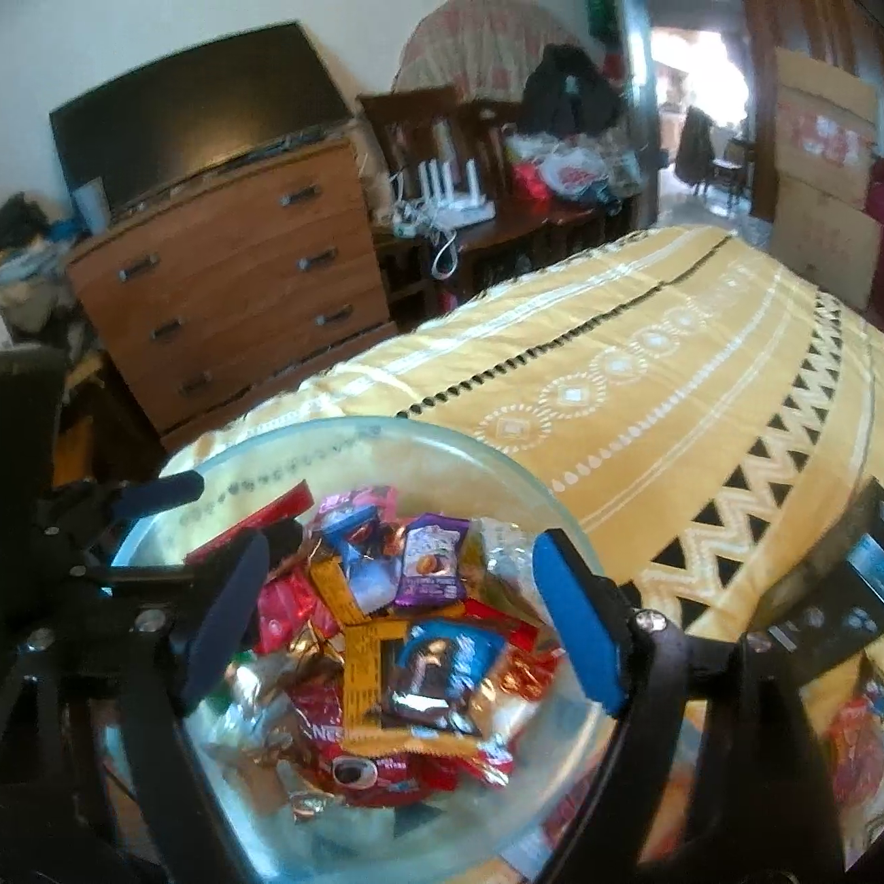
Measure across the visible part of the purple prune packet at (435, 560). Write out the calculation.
Actual size: about 4.1 cm
Edge pixels: (402, 559), (458, 562)
Size in the image = sqrt((458 - 402)^2 + (562 - 559)^2) = 56 px
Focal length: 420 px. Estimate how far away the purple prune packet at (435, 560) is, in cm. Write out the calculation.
Depth = focal length * actual size / size in the image = 420 * 4.1 / 56 = 30.7 cm
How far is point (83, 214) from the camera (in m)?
0.734
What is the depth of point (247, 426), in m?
0.551
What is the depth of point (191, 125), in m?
0.839
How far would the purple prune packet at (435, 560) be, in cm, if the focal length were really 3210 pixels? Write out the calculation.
Depth = focal length * actual size / size in the image = 3210 * 4.1 / 56 = 235.0 cm
